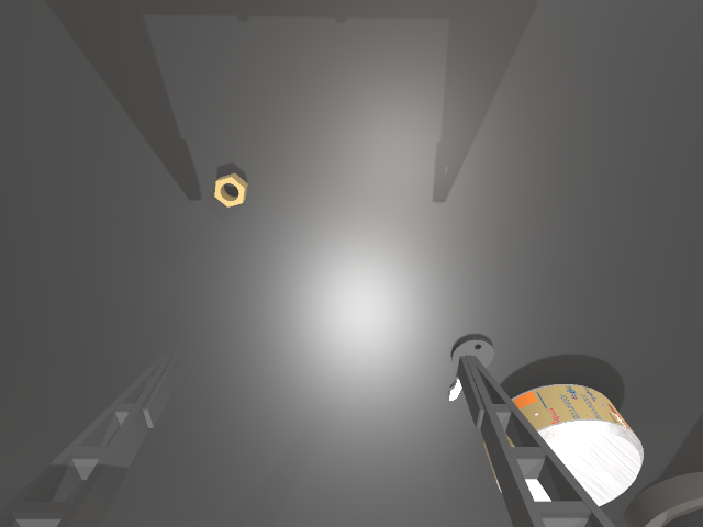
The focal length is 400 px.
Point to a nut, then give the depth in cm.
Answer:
(227, 198), 18.6 cm

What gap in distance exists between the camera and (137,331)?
0.226 meters

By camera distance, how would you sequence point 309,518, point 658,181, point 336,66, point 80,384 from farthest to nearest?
point 309,518 → point 80,384 → point 658,181 → point 336,66

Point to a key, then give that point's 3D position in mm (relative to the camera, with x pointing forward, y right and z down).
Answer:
(470, 349), at (230, 69, 50)

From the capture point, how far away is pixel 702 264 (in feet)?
0.685

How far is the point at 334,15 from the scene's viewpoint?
15.6 centimetres

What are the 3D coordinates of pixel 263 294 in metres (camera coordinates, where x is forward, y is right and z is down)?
(0.215, -0.048, 0.017)

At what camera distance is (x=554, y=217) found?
0.643 feet

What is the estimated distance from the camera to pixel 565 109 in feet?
0.567

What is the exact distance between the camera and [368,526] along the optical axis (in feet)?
1.040

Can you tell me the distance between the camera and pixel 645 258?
20.7 cm

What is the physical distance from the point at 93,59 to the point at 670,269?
0.953ft

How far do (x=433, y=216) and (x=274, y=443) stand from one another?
18.8 cm

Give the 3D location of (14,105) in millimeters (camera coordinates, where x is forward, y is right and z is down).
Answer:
(170, -144, -67)

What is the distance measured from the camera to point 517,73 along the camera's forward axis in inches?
6.53

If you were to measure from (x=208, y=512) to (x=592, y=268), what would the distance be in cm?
31.8

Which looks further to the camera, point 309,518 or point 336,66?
point 309,518

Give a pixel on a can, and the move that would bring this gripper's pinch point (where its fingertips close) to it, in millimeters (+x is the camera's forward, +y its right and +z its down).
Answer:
[582,438], offset (67, 139, 58)

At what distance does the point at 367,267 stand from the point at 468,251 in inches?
2.06

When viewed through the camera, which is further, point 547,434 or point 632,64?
point 547,434
